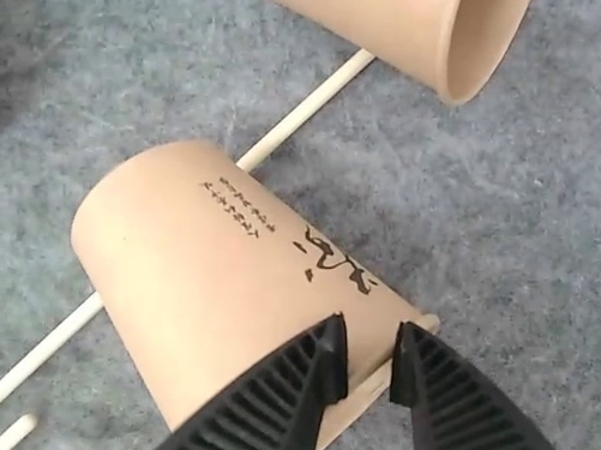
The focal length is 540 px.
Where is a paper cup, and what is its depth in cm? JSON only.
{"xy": [208, 271], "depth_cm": 13.4}
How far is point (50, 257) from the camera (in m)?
0.189
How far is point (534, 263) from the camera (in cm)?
17.1
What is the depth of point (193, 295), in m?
0.132
